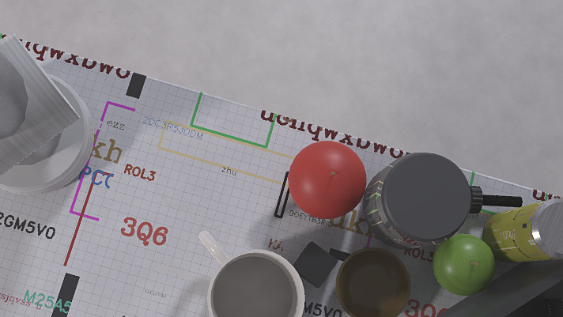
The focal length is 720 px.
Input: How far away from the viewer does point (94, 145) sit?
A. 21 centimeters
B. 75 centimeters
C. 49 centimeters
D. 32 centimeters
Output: B
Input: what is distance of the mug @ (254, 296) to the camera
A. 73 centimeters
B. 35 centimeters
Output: A
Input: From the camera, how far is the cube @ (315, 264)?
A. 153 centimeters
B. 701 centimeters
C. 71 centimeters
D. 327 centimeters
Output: C
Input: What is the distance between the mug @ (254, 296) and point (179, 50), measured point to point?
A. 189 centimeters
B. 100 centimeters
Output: B
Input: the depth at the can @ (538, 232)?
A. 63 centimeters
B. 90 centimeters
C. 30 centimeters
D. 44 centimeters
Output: A
